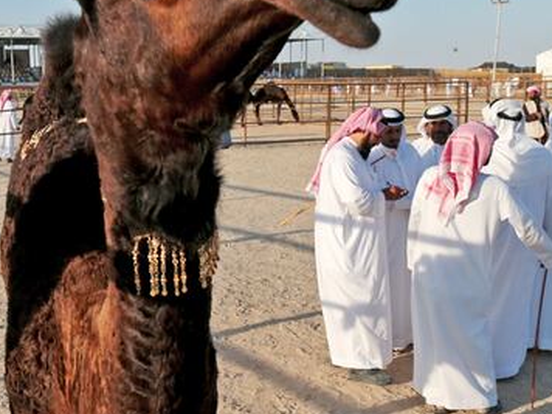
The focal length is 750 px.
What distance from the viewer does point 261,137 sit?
2337 cm

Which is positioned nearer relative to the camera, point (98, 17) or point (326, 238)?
point (98, 17)

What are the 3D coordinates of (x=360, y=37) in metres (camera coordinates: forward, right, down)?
(1.12, 0.12, -0.24)

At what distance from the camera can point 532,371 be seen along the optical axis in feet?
17.7

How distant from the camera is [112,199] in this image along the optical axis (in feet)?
5.05

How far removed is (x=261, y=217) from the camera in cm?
1075

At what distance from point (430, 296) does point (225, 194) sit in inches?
304

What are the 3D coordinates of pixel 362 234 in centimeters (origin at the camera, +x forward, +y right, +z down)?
(557, 61, 21)

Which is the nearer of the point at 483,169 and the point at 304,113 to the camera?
the point at 483,169

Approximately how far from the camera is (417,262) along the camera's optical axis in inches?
204

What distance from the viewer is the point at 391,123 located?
614cm

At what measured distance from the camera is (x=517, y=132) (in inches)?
236

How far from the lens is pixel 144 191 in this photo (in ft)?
4.74

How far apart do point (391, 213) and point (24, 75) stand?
48933mm

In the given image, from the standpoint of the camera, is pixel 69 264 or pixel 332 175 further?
pixel 332 175

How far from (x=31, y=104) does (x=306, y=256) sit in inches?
216

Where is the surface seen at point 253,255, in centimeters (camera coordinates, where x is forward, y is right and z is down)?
(865, -27, 55)

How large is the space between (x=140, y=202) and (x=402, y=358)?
4.83 m

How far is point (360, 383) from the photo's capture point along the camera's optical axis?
5400 mm

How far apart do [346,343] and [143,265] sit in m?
4.12

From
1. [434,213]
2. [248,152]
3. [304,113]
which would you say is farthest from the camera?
[304,113]

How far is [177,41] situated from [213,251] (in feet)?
1.63

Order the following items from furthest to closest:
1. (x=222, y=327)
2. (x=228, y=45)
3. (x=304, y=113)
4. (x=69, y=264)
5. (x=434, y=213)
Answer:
(x=304, y=113) → (x=222, y=327) → (x=434, y=213) → (x=69, y=264) → (x=228, y=45)
